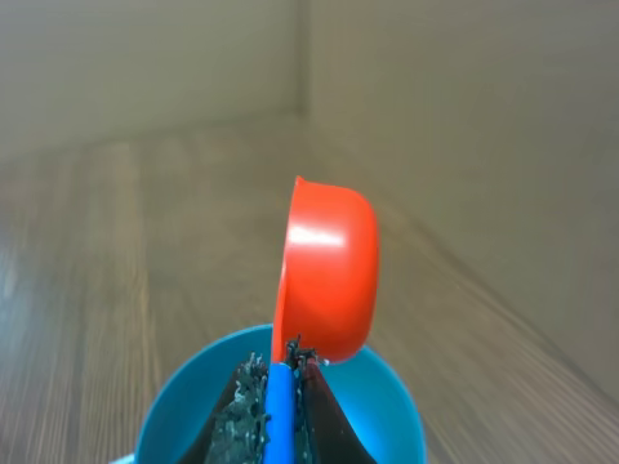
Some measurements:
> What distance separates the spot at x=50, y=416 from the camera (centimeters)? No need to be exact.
Its depth is about 37 cm.
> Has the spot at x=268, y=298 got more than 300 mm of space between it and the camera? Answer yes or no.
yes
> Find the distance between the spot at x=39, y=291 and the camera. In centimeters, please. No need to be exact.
Approximately 50 cm.
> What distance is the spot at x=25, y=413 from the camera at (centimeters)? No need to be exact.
It's roughly 37 cm from the lens.
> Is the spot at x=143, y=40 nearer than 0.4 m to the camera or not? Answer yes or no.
no
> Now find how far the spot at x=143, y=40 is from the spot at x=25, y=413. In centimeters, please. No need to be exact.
Roughly 68 cm.
